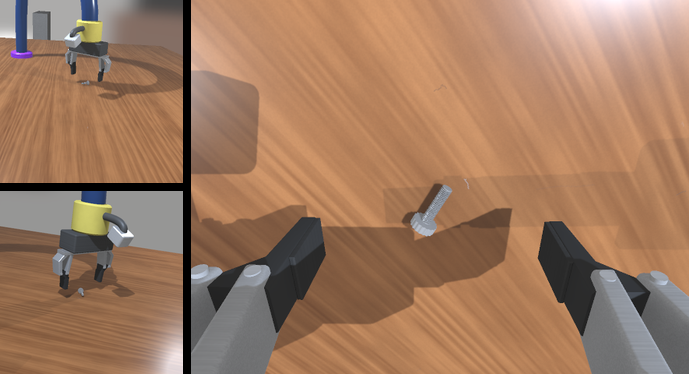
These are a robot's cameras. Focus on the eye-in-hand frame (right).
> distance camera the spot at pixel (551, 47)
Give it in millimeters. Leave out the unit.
120
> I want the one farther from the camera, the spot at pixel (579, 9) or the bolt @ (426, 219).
bolt @ (426, 219)
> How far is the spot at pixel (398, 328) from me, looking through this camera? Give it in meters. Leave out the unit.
0.186
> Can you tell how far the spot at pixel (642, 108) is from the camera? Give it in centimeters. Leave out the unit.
13.1
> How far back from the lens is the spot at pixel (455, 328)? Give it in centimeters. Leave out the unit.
18.7
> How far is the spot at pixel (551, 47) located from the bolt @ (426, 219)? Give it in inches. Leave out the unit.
3.4
